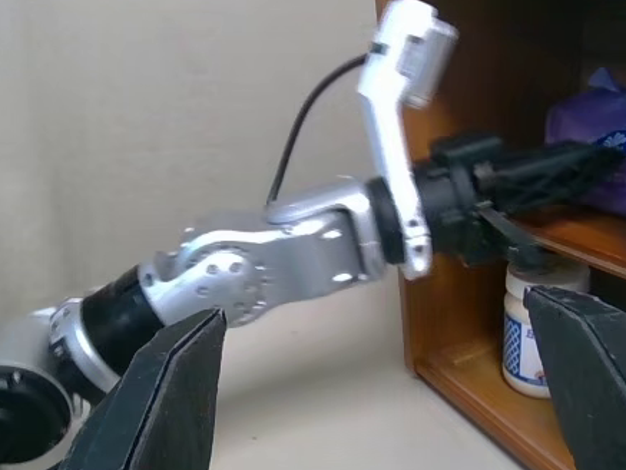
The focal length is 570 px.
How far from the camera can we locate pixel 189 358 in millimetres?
90

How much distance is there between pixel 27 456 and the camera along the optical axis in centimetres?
28.8

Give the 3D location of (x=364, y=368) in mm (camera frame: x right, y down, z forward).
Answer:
(45, 116, 482)

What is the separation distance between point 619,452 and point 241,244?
0.224 m

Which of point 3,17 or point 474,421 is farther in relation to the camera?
point 3,17

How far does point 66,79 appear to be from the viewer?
0.618m

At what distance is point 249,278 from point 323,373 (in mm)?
218

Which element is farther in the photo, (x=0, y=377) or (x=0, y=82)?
(x=0, y=82)

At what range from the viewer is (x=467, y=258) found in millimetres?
307

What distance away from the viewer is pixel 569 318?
91mm

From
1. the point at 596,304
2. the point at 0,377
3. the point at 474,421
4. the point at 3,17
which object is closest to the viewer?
the point at 596,304

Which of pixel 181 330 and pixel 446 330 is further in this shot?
pixel 446 330

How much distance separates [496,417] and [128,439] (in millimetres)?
353

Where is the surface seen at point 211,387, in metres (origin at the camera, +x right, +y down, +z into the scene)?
(-0.018, 0.027, 0.097)

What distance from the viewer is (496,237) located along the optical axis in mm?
286

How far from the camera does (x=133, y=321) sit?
0.288 meters

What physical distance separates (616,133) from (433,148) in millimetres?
101

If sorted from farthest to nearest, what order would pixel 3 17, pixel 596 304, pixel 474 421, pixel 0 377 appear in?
pixel 3 17 → pixel 474 421 → pixel 0 377 → pixel 596 304

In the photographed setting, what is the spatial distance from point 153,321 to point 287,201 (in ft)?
0.304

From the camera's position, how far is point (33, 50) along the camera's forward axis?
1.954ft

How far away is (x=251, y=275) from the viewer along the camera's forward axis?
28.5 centimetres

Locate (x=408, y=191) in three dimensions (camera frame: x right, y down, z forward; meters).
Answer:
(0.047, -0.021, 0.279)

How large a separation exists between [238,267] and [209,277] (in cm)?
1.5
